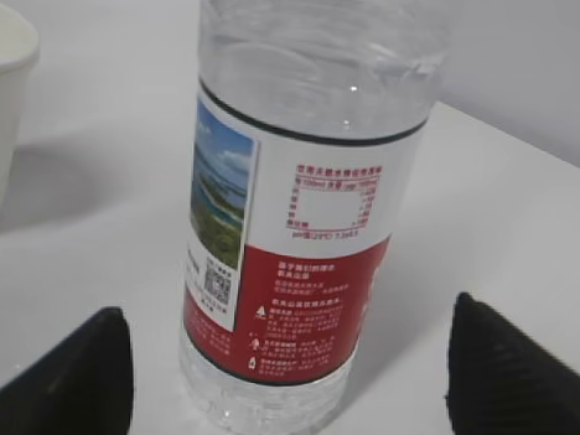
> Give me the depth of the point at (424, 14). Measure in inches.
The camera is 18.2 inches from the point at (424, 14).
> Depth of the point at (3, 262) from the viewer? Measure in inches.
Close to 10.6 inches.
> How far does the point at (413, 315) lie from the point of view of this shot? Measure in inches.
I'd estimate 11.0 inches.
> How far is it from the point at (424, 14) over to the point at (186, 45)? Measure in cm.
Best guess: 18.9 centimeters.
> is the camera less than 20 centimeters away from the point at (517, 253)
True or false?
false
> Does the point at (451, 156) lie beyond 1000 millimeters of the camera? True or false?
false
